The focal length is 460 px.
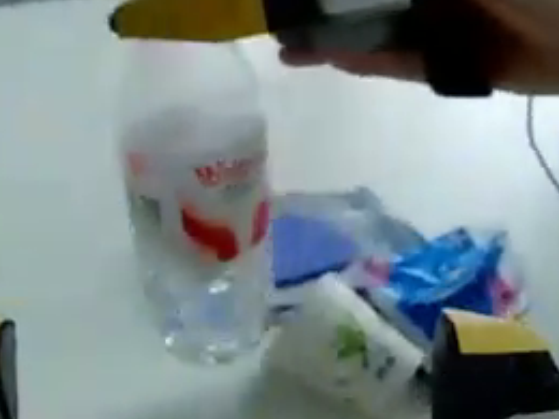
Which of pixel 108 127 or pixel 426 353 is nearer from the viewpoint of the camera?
pixel 426 353

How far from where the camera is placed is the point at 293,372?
0.270m

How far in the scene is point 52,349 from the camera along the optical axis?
0.879ft

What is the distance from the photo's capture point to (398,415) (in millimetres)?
283

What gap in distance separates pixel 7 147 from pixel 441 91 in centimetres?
42.9

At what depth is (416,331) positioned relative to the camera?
29.2 centimetres

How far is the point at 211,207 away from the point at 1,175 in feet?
1.112

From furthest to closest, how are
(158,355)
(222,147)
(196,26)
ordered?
1. (158,355)
2. (222,147)
3. (196,26)

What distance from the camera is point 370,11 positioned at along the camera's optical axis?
0.136 m

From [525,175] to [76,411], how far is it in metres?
0.608

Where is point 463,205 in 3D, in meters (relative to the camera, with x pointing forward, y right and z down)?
(0.499, 0.213, 0.002)

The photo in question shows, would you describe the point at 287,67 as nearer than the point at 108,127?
No

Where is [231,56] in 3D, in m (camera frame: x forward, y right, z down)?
(0.153, -0.016, -0.053)

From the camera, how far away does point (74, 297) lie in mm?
306

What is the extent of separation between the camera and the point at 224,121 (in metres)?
0.152

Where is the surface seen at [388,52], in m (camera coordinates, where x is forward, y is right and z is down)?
(0.196, 0.051, -0.069)

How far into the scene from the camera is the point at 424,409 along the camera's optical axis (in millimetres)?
288

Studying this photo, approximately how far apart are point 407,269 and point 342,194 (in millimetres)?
124

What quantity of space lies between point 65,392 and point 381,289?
0.218 m

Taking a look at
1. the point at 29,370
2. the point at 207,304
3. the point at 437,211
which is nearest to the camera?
the point at 207,304

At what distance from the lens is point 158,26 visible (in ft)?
0.428

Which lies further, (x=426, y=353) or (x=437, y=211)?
(x=437, y=211)

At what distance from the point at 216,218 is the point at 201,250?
0.54 inches
